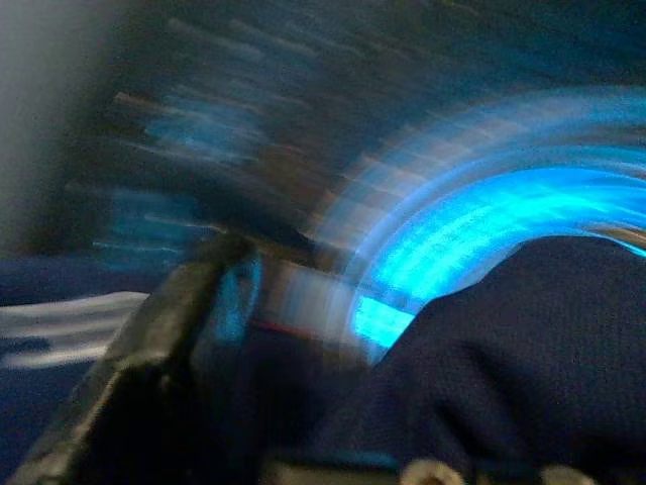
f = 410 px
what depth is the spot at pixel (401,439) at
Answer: 7.6 centimeters
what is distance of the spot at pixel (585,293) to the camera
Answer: 7.8 centimeters
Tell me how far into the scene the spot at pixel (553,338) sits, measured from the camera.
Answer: 7.2 centimeters
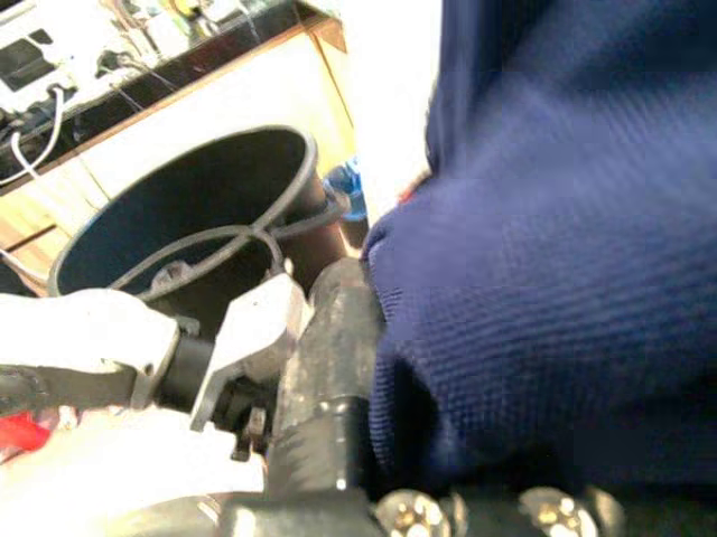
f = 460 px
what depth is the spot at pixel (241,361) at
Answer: 22.0 centimeters
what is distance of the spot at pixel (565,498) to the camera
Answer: 6.1 centimeters
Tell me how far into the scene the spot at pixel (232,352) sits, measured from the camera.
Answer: 22.5 centimeters
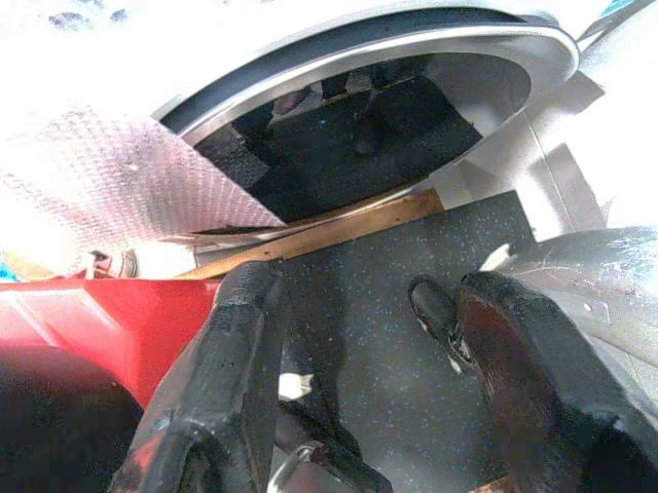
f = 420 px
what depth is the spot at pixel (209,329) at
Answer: 7.0 centimeters
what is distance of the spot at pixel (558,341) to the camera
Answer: 6.6 centimeters
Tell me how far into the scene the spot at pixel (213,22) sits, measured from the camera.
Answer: 21.3 centimeters
